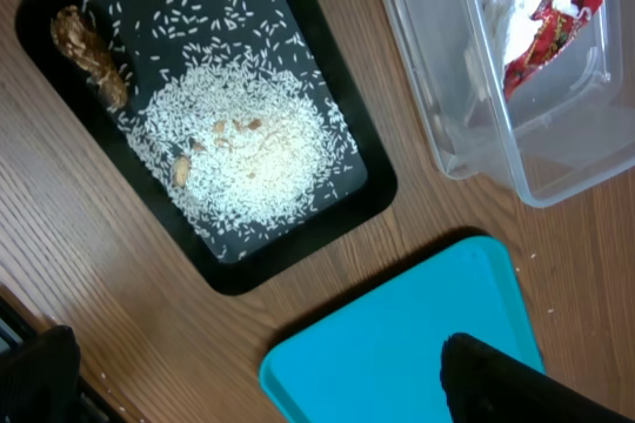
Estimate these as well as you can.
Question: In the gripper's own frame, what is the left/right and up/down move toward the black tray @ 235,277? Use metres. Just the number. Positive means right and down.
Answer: [-0.026, 0.144]

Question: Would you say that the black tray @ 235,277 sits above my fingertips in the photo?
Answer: yes

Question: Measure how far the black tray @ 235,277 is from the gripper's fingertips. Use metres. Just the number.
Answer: 0.272

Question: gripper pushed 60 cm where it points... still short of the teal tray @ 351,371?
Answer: no

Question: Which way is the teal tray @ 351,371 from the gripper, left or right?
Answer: right

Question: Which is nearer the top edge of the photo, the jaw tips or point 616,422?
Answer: the jaw tips

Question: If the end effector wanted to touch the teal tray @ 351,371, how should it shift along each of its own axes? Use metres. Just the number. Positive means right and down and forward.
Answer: [0.104, 0.296, 0.252]

